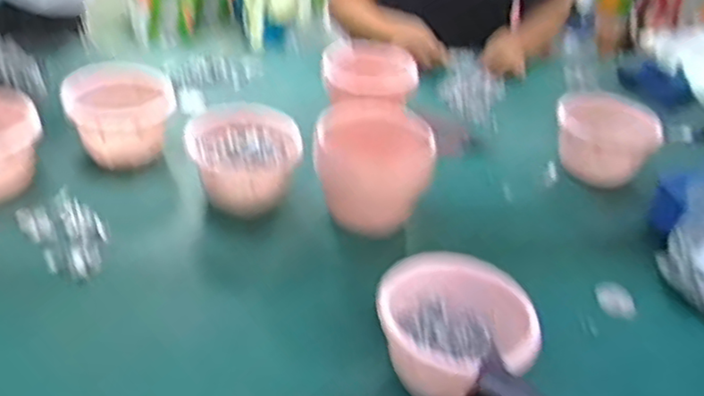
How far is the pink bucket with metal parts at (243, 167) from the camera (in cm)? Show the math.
Endpoints: (185, 147), (302, 147)
Real span ≈ 16.3 cm
Span in pixels = 302 - 185 = 117 px
Focal length ≈ 660 px
Distance from the camera = focal length · real span / span in pixels = 660 · 16.3 / 117 = 91.9 cm
